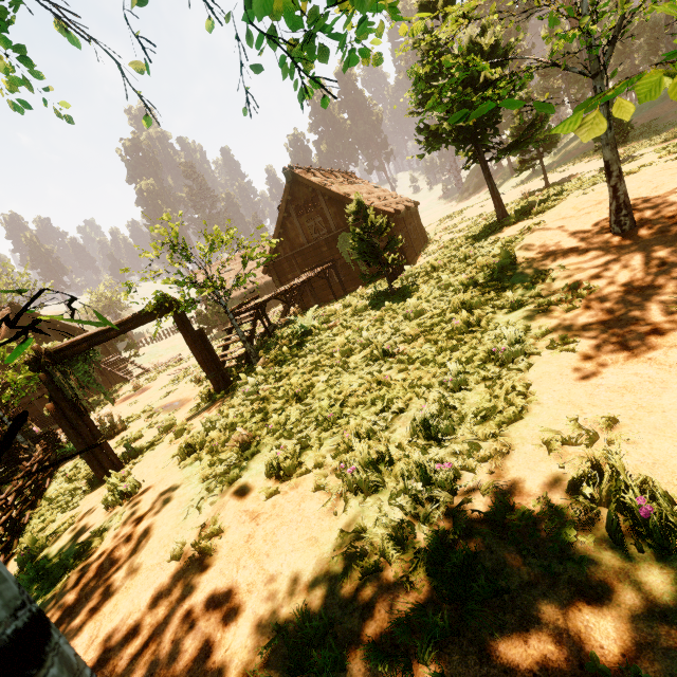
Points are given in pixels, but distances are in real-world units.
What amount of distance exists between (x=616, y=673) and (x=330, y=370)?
6566 millimetres

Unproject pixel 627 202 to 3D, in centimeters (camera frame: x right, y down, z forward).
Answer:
(623, -293, 729)

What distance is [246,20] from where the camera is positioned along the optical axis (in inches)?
92.5

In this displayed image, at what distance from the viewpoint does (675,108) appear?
24.7m

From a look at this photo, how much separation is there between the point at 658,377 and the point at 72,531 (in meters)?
10.5

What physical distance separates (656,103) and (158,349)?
56048mm

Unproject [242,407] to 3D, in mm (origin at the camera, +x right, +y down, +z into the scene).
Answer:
(-2371, 1716, 8383)

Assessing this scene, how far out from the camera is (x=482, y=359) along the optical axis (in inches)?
238

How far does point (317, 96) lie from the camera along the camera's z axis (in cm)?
7638

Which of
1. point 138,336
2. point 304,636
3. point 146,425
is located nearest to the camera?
point 304,636

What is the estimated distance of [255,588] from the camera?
362 cm

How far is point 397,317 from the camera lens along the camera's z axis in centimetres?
986

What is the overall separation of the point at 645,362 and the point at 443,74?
13155 mm

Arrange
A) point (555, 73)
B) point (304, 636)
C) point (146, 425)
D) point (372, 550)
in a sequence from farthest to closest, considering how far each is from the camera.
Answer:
point (555, 73) → point (146, 425) → point (372, 550) → point (304, 636)

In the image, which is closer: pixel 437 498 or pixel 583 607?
pixel 583 607

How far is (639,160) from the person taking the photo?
40.5 feet

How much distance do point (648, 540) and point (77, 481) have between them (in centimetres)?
1250

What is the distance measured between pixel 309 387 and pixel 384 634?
18.0ft

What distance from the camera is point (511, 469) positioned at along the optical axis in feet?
12.2

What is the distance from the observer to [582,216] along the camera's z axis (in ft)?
30.2

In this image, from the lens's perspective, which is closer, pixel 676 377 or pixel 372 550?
pixel 372 550

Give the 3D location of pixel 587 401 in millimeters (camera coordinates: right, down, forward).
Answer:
(3116, 787, 4234)

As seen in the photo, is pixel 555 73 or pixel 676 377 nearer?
pixel 676 377
